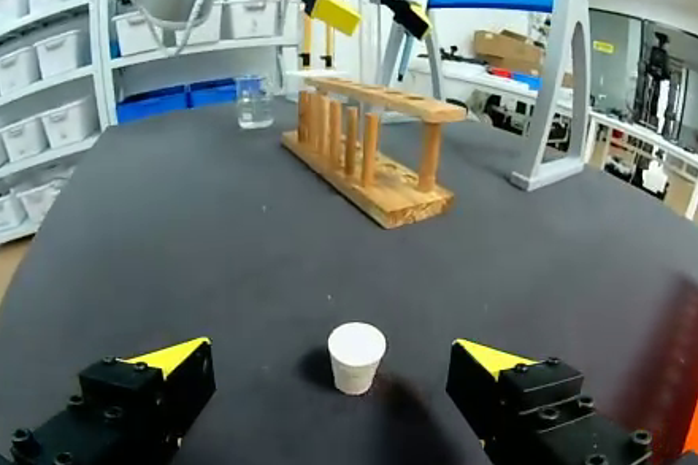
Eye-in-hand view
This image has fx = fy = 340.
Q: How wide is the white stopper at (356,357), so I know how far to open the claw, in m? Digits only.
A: 0.018
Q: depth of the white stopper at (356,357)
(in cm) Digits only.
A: 11.4
